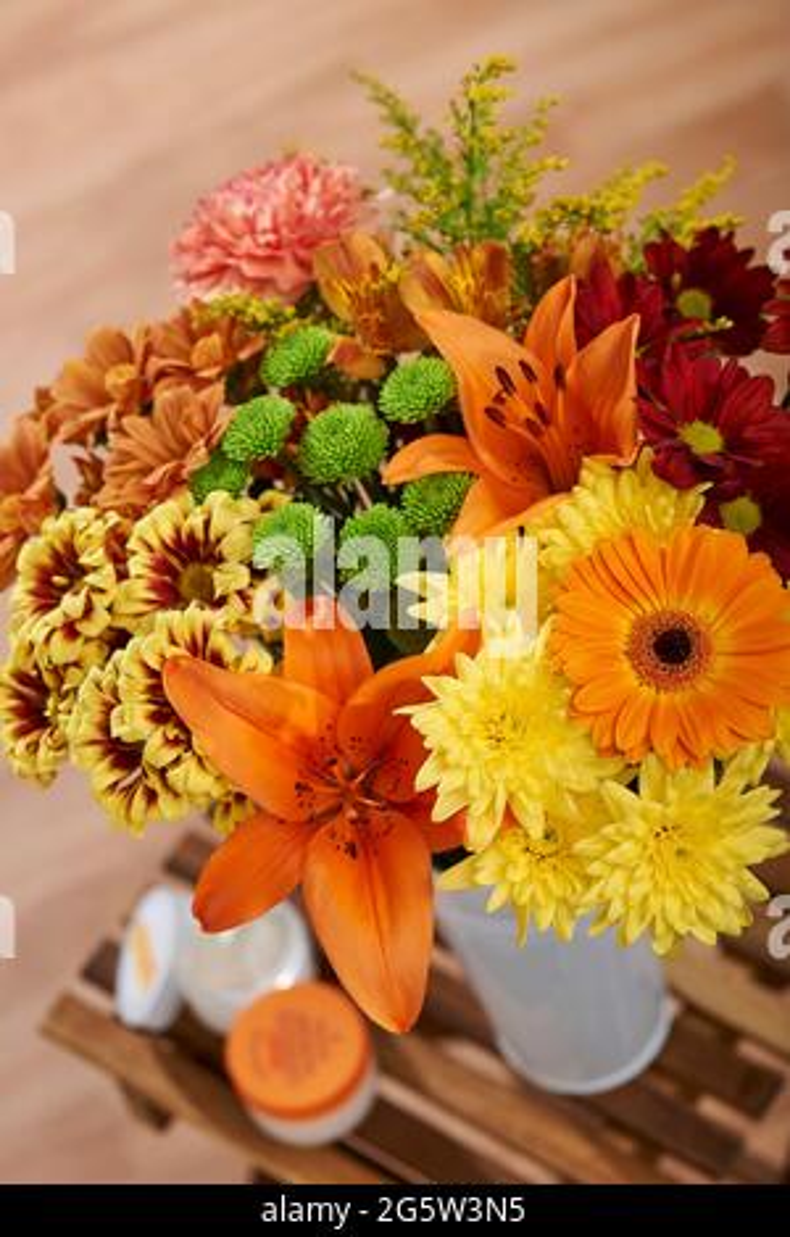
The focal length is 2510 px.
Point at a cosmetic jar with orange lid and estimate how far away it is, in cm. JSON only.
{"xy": [304, 1064], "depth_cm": 109.0}
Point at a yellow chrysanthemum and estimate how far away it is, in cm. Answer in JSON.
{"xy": [504, 740], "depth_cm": 78.4}
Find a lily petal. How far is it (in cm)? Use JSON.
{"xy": [375, 911], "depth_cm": 82.1}
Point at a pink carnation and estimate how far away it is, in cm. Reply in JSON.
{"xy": [267, 227], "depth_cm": 89.7}
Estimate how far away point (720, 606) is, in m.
0.779
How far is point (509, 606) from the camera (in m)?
0.797
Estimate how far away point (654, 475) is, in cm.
80.3
